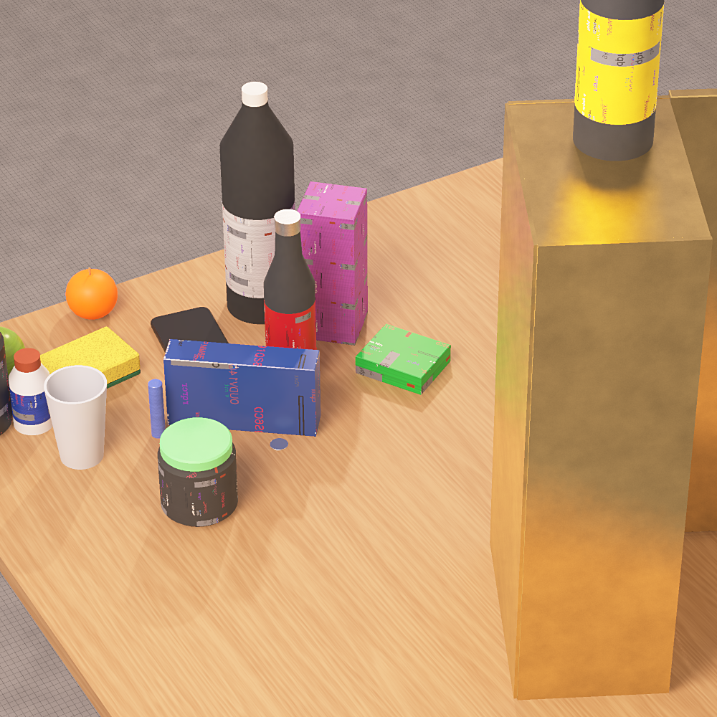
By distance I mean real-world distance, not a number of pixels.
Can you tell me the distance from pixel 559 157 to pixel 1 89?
299.0 cm

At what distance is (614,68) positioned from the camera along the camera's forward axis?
90.30 inches

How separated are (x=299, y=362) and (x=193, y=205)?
199.7 centimetres

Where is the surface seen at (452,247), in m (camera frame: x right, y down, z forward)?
(0.121, -0.142, 3.231)

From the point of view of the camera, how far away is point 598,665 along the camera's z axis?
2563 mm

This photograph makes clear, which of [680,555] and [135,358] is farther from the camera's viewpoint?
[135,358]

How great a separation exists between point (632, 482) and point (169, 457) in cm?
57.7

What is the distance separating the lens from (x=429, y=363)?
3.00 meters

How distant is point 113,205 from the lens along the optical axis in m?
4.84

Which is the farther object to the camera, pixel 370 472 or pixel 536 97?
pixel 536 97

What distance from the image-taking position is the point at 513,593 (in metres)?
2.54

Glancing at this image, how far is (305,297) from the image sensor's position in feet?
9.58

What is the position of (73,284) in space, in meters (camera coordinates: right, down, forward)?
(-0.348, -0.091, 3.084)

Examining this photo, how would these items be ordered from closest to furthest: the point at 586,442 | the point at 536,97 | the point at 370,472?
the point at 586,442
the point at 370,472
the point at 536,97

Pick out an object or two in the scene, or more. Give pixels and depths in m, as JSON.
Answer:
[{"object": "bottle", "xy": [289, 289], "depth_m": 2.908}, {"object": "jar", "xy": [197, 472], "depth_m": 2.754}]

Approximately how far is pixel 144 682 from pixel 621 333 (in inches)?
25.92

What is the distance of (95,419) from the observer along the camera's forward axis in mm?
2841

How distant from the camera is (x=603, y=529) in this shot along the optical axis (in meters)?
2.45
